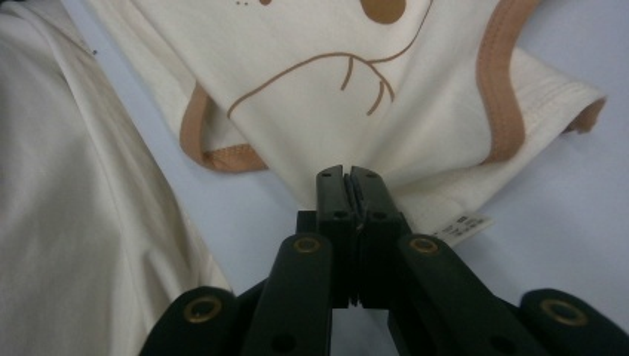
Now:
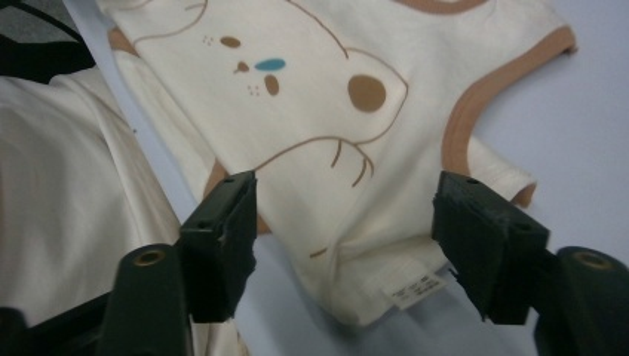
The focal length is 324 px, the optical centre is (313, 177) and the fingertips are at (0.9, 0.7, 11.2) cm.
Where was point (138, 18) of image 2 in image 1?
out of view
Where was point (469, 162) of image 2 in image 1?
[513, 79]
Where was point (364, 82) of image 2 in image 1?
out of view
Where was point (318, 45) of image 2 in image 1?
out of view
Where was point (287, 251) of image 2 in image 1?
[291, 189]
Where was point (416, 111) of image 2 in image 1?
[446, 18]
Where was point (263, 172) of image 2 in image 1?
[256, 99]
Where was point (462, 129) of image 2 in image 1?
[503, 40]
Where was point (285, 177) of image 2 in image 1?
[284, 104]
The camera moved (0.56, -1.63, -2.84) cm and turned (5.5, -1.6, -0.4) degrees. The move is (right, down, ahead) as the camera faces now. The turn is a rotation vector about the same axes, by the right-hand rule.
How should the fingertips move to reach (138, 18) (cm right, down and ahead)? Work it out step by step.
In image 1: out of view, so can't triangulate
Depth ≈ 20.4 cm
Right of the camera ≈ -11.2 cm
Down from the camera ≈ -10.1 cm
From the fingertips = (right, down, depth) - fingertips = (-11.2, -10.1, 20.4) - (0.9, 0.7, 11.2) = (-12.1, -10.8, 9.2) cm
Is that point where the fingertips would close? no
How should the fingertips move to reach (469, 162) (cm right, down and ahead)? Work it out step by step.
In image 1: (513, 79)
Lens distortion: small
Without the rotation = (513, 79) rotated by (-5.5, 1.6, 0.4) degrees = (521, 112)
Disparity in x = 521 - 469 = 52 px
Pixels from centre = 521 - 313 = 208 px
Depth = (focal length × move right - pixels from centre × move ahead) / disparity = (324 × 0.56 - 208 × (-2.84)) / 52 = (181.44 - (-590.72)) / 52 = 772.16 / 52 = 14.8 cm
Right of the camera = (x - centre x) × depth / focal length = (469 - 313) × 14.8 / 324 = 7.1 cm
Down from the camera = (y - centre y) × depth / focal length = (162 - 177) × 14.8 / 324 = -0.7 cm
From the fingertips = (right, down, depth) - fingertips = (7.1, -0.7, 14.8) - (0.9, 0.7, 11.2) = (6.2, -1.4, 3.6) cm
Is that point where the fingertips would close? no
